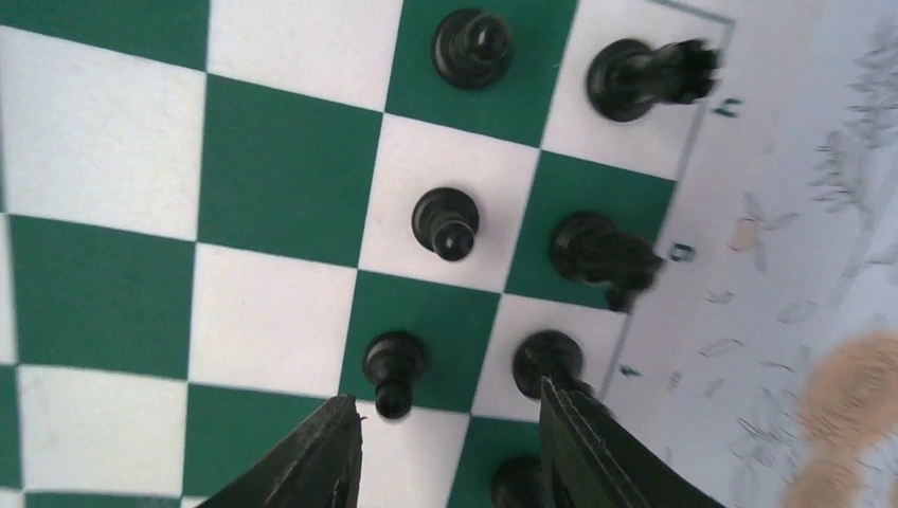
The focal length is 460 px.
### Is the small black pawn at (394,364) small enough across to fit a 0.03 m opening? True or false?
true

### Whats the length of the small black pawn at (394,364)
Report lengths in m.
I'd put the small black pawn at (394,364) at 0.022 m.

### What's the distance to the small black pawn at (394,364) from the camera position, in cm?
Estimated at 10.9 cm.

